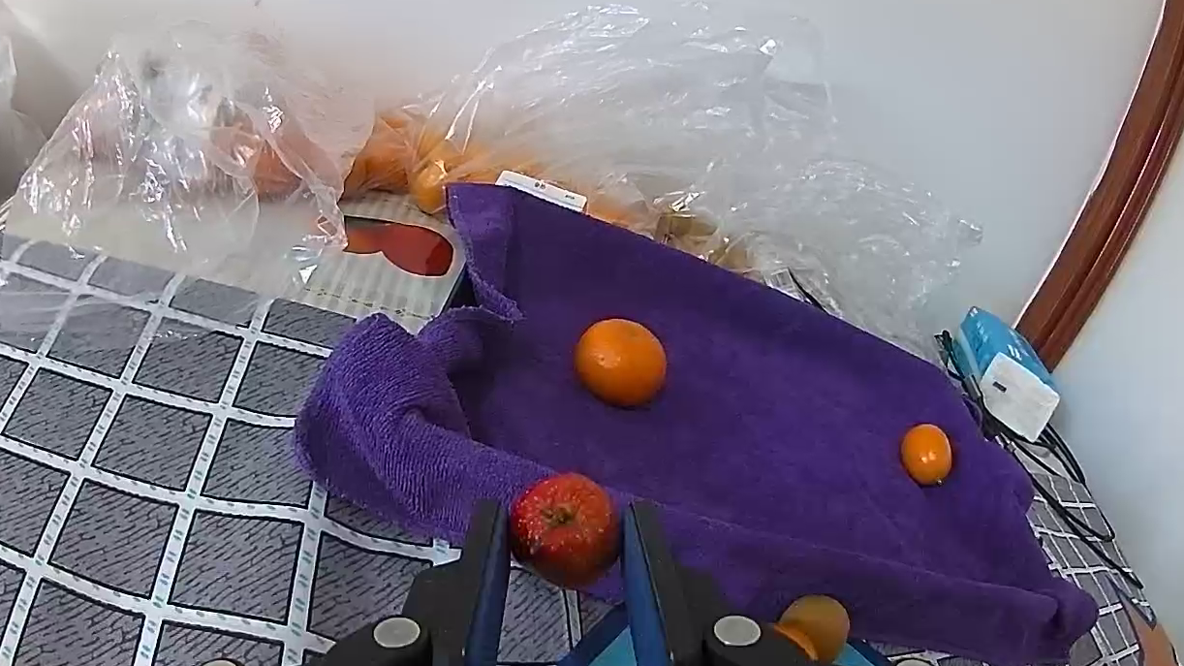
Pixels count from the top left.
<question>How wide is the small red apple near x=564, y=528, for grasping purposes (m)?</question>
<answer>0.022 m</answer>
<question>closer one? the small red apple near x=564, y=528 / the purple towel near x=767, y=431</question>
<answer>the small red apple</answer>
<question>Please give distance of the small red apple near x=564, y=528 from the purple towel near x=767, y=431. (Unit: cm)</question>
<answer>20.5 cm</answer>
